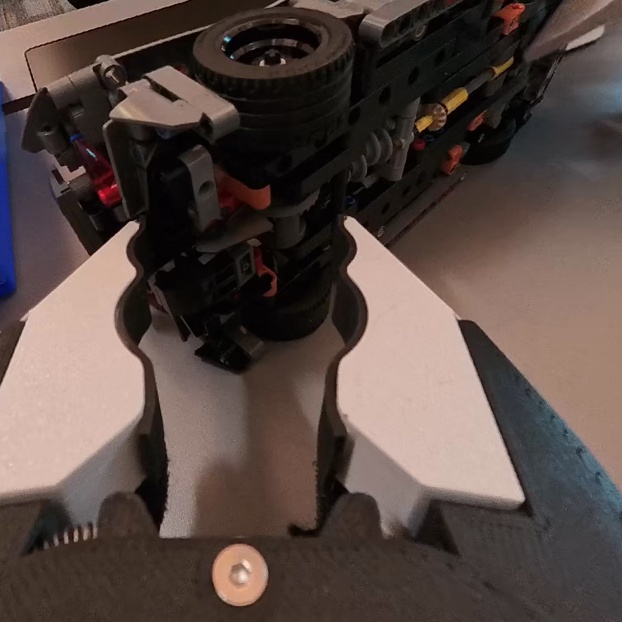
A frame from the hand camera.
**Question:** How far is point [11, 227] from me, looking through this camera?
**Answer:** 24.1 centimeters.

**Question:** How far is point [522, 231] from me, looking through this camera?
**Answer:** 24.4 centimeters.

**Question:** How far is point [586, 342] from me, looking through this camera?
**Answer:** 21.0 centimeters.

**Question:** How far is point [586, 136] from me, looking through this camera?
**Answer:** 28.6 centimeters.

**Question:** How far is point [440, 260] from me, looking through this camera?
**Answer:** 23.2 centimeters.

